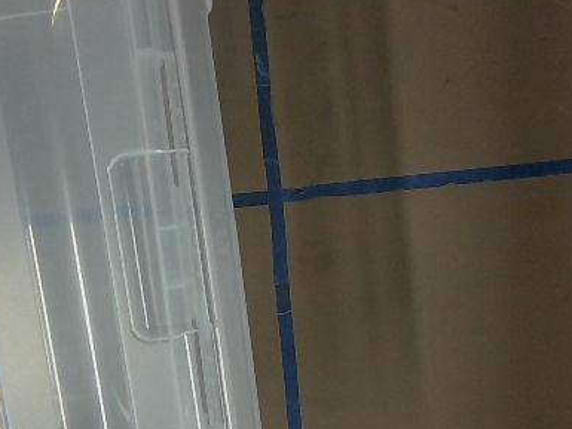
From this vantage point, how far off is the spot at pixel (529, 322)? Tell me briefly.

It's about 50.0 cm away.

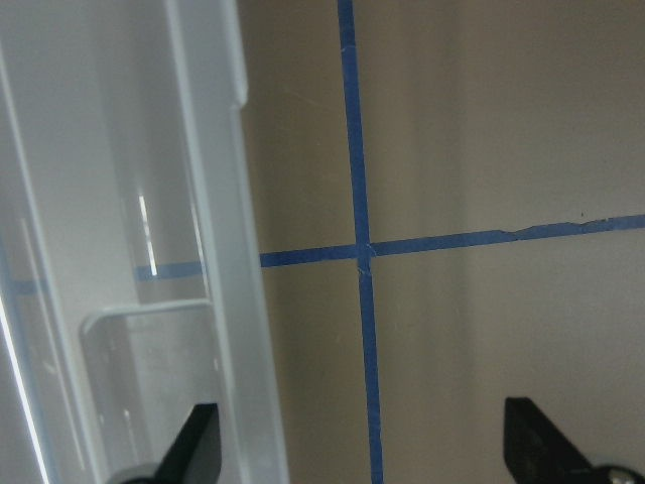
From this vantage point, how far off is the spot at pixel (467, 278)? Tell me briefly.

It's about 34.2 cm away.

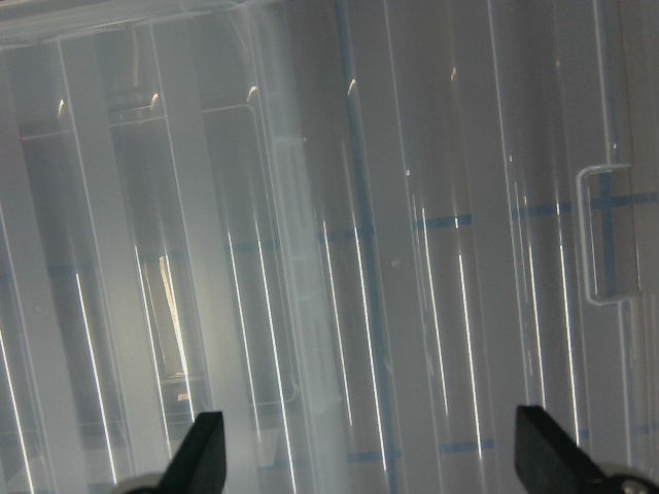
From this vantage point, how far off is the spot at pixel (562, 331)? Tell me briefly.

It's about 48.4 cm away.

